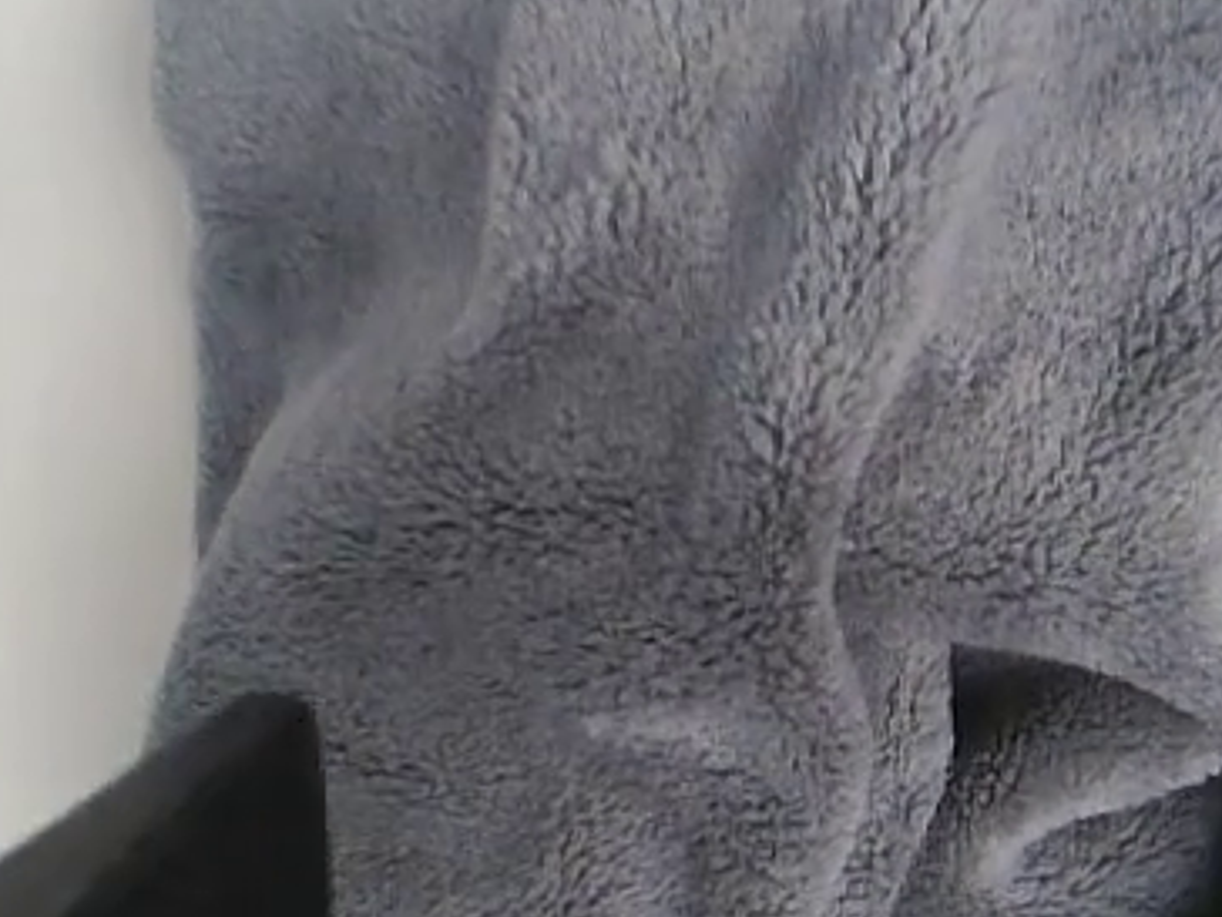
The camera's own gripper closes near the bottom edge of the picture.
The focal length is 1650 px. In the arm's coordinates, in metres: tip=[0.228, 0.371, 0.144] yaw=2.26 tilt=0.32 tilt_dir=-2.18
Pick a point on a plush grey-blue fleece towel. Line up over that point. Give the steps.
Plush grey-blue fleece towel: pixel (931, 253)
Where the gripper would land: (808, 705)
Gap right in the image ≈ 0.013 m
Gap up in the image ≈ 0.052 m
Image right, in the arm's axes = (cos(yaw), sin(yaw)) = (cos(2.26), sin(2.26)) = (-0.636, 0.772)
Image up, in the arm's axes = (-sin(yaw), cos(yaw)) = (-0.772, -0.636)
Move = gap right × image right + gap up × image up = 0.013 × (-0.636, 0.772) + 0.052 × (-0.772, -0.636) = (-0.048, -0.023) m
Goal = tip + move = (0.228, 0.371) + (-0.048, -0.023) = (0.180, 0.348) m
Length of the move = √((-0.048)² + (-0.023)²) = 0.053 m
Lined up before moving (within 0.02 m)? 0.053 ≥ 0.02, so no
